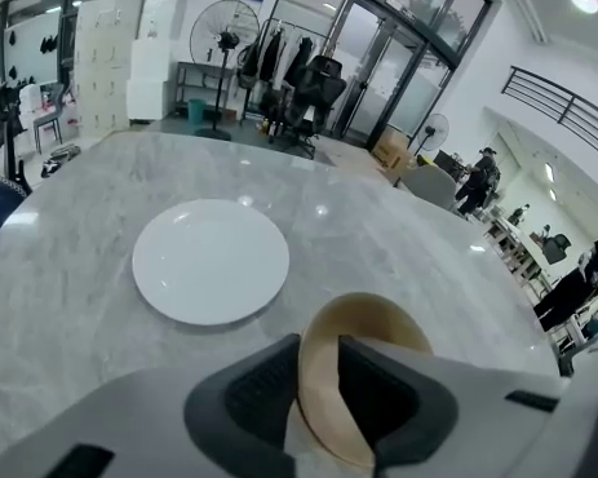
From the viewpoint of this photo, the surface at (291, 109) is 1.9 m away.
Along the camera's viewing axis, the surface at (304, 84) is 1.6 m out.
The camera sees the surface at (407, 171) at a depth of 1.3 m.
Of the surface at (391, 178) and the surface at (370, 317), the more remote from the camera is the surface at (391, 178).
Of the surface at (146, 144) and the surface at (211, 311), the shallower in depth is the surface at (211, 311).
